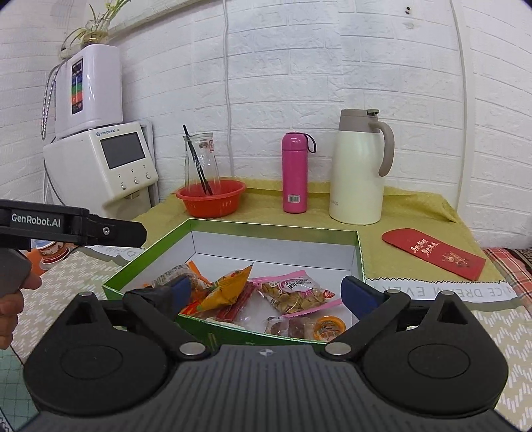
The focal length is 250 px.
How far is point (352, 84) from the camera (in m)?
0.54
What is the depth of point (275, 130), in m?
0.65
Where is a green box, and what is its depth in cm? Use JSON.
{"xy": [220, 246], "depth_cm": 41.5}
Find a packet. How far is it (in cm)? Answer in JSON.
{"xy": [292, 293], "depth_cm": 27.6}
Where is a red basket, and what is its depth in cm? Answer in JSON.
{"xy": [222, 204], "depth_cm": 59.3}
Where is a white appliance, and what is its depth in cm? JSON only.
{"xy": [362, 158], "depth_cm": 49.7}
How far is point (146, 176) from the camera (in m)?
0.73
